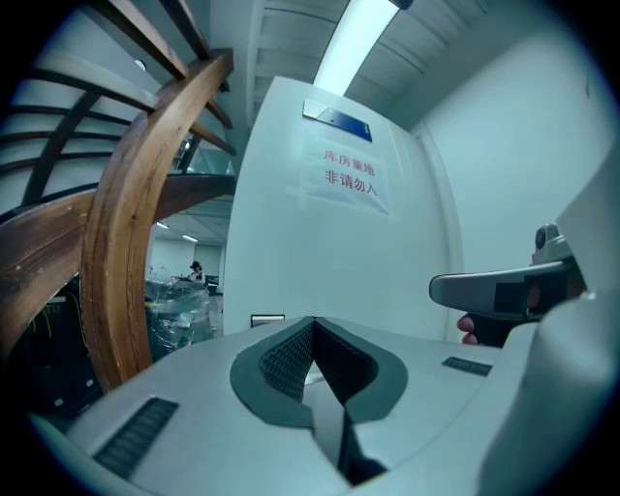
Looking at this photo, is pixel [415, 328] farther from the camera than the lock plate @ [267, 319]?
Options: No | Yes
Yes
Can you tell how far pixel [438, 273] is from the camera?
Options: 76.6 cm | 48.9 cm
48.9 cm
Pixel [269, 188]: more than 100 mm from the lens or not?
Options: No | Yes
Yes
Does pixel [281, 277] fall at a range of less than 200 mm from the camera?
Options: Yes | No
No
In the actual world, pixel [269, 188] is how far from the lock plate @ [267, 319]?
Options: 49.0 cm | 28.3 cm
28.3 cm
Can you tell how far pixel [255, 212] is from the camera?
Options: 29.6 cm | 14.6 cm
29.6 cm
